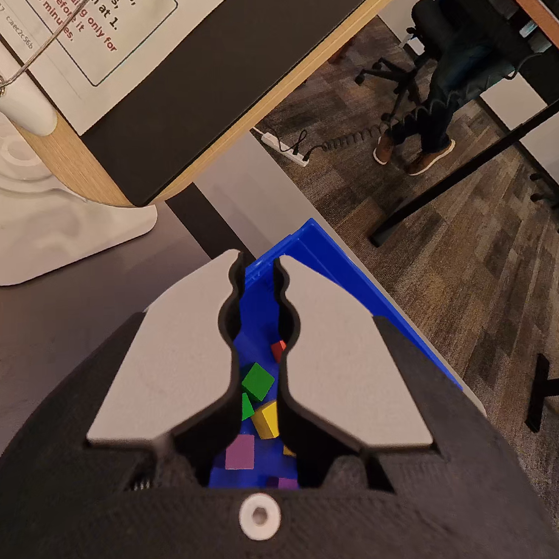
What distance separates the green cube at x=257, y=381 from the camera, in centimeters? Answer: 31
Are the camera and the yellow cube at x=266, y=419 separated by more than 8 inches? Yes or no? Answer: Yes.
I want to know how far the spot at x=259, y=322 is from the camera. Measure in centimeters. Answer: 36
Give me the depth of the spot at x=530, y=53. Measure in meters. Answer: 1.10
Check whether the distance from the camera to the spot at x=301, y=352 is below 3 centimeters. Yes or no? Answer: No.
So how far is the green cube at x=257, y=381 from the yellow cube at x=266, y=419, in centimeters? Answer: 3
